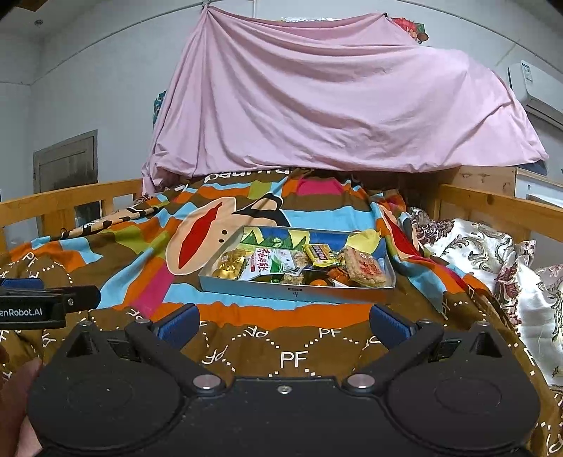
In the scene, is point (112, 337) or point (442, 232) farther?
point (442, 232)

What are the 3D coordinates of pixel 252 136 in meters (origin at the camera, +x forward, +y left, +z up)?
(0.930, 0.120, 0.397)

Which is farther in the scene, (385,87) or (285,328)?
(385,87)

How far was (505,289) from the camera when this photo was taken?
255 millimetres

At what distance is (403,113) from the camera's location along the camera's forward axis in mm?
700

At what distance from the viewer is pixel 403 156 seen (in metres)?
0.747

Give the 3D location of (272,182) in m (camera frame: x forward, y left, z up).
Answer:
(0.813, 0.037, 0.188)

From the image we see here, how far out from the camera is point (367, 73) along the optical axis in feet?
2.430

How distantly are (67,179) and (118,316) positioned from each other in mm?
1747

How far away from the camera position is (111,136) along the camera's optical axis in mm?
1252

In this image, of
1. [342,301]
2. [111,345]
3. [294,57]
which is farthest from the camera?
[294,57]

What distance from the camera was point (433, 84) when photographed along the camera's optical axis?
0.640 m

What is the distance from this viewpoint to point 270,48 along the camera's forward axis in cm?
86.7

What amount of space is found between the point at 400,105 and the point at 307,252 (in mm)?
593

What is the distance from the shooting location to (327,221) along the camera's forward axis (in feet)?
2.300

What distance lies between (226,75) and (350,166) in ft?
2.327

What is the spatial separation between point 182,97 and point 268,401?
4.115ft

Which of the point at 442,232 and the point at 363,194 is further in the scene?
the point at 363,194

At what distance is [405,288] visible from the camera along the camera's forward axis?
436mm

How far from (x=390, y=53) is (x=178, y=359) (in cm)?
102.3

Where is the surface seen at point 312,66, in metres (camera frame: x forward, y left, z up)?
(0.815, -0.103, 0.655)

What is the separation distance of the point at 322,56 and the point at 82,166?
62.44 inches

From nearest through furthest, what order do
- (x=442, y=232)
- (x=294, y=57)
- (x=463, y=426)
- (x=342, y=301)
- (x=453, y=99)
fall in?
(x=463, y=426), (x=342, y=301), (x=442, y=232), (x=453, y=99), (x=294, y=57)
